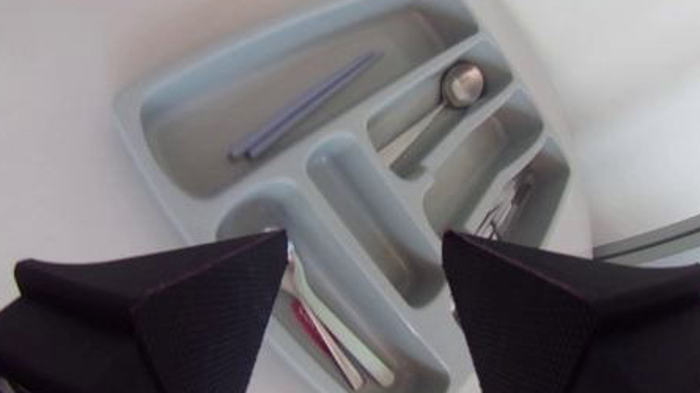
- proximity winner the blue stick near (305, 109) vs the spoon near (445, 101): the blue stick
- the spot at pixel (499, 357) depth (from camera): 79 mm
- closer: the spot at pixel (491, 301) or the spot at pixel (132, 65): the spot at pixel (491, 301)
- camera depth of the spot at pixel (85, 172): 172 mm
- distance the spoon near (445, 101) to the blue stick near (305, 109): 162 mm
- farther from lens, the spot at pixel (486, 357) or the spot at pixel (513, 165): the spot at pixel (513, 165)
